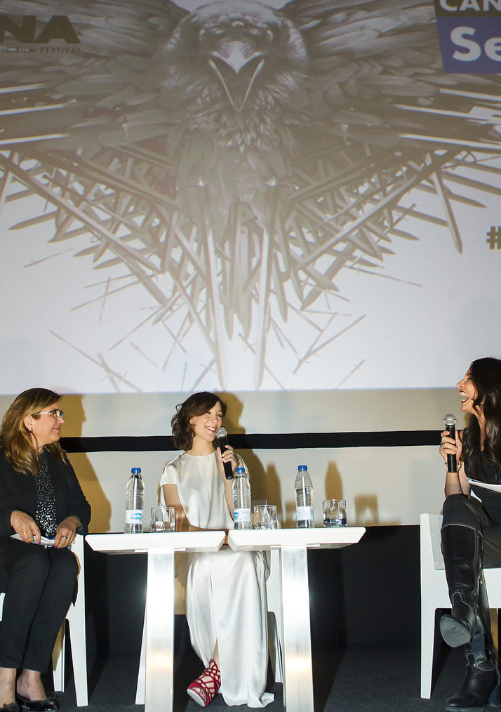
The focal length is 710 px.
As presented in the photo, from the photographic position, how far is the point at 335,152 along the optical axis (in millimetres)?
3091

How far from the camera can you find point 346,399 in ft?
9.60

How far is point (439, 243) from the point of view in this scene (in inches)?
120

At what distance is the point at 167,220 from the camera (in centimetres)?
301

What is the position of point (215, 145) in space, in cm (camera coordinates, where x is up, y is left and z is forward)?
(92, 15, 308)

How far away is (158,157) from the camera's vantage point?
3048 mm

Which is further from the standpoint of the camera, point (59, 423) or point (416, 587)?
point (416, 587)

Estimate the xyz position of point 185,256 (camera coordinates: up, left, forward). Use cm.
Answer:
(42, 27, 300)

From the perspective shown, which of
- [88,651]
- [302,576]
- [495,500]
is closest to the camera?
[302,576]

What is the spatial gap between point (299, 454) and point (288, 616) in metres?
1.20

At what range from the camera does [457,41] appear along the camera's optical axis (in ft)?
10.7

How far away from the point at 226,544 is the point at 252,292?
45.3 inches

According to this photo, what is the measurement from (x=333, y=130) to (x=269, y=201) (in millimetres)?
447

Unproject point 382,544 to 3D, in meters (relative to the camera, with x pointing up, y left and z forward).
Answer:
(-0.77, -0.54, 2.98)

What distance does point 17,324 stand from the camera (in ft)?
9.62

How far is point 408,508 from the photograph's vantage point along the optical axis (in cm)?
295

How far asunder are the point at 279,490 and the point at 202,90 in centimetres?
177

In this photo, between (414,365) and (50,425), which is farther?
(414,365)

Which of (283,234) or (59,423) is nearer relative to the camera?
(59,423)

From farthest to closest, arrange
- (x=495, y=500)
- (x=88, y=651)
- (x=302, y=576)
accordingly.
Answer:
(x=88, y=651) > (x=495, y=500) > (x=302, y=576)

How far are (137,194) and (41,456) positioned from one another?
1.19m

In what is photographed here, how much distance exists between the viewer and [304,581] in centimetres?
181

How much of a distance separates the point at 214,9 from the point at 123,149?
85 centimetres
